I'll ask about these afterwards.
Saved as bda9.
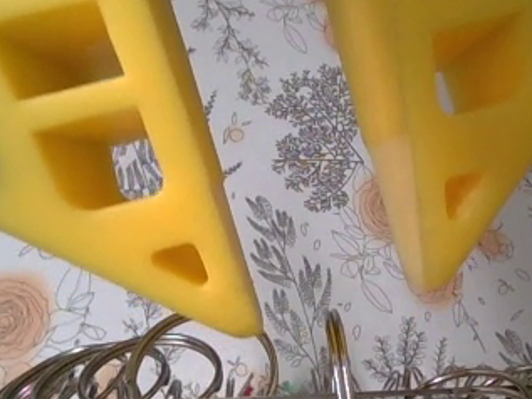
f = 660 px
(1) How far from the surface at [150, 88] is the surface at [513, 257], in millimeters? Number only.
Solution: 302
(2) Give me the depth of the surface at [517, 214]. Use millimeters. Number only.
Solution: 340
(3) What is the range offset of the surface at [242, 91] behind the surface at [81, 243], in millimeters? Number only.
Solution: 284
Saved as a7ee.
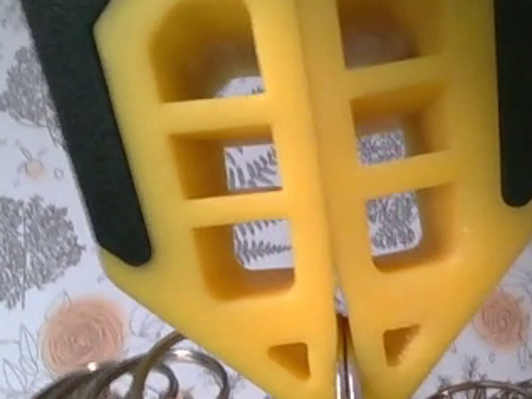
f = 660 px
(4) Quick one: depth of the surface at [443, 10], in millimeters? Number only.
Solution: 63
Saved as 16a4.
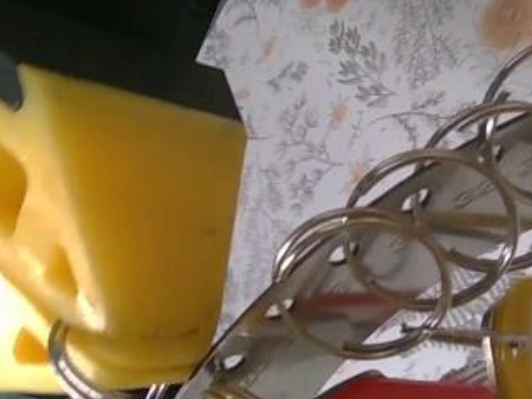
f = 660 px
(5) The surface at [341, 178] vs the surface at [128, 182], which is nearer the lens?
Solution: surface at [128, 182]
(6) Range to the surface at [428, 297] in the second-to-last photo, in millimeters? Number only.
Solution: 75
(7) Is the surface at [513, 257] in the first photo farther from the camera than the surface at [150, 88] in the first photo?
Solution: Yes.
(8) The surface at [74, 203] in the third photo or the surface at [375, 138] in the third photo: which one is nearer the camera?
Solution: surface at [74, 203] in the third photo
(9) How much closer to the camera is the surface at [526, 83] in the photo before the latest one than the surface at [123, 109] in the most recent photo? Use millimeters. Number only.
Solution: 24
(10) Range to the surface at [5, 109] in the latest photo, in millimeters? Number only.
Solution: 87
